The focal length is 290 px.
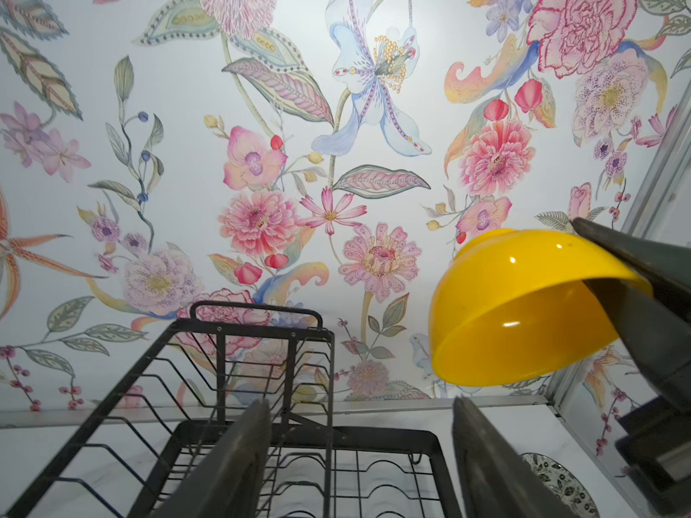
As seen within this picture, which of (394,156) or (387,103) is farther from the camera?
(394,156)

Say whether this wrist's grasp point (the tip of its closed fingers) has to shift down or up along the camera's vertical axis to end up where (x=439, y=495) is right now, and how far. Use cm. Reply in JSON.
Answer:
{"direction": "down", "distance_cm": 28.6}

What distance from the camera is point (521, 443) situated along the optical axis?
0.559 metres

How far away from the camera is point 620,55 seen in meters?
0.427

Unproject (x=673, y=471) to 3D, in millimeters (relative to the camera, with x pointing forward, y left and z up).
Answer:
(88, -105, -64)

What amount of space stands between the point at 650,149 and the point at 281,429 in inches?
30.77

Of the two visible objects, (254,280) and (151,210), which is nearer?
(151,210)

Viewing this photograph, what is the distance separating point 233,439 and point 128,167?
47.3 centimetres

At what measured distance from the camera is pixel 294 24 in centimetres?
38.1

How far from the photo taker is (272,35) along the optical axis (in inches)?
15.09

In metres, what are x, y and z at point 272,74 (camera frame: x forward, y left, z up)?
(0.401, 0.099, 0.237)

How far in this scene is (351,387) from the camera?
628 mm

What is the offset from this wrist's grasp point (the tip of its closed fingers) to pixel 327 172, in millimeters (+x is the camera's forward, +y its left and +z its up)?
(365, 32, 177)

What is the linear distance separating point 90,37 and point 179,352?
448 millimetres

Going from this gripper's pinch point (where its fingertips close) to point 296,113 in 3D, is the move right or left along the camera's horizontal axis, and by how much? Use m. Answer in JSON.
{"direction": "left", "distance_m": 0.075}

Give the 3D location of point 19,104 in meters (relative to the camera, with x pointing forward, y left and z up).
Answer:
(0.383, 0.404, 0.180)

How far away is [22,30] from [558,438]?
1028 millimetres

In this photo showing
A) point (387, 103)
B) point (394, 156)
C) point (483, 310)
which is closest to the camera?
point (483, 310)

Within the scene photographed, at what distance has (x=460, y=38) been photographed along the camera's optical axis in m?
0.404

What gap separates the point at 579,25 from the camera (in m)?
0.408

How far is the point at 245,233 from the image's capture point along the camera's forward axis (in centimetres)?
48.3

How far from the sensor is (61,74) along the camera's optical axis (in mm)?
376

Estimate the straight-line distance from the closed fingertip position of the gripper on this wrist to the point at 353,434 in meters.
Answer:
0.448

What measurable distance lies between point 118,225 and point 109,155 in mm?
95

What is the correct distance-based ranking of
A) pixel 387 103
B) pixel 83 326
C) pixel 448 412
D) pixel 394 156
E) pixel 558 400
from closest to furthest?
pixel 387 103, pixel 394 156, pixel 83 326, pixel 448 412, pixel 558 400

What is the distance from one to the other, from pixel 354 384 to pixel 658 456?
574mm
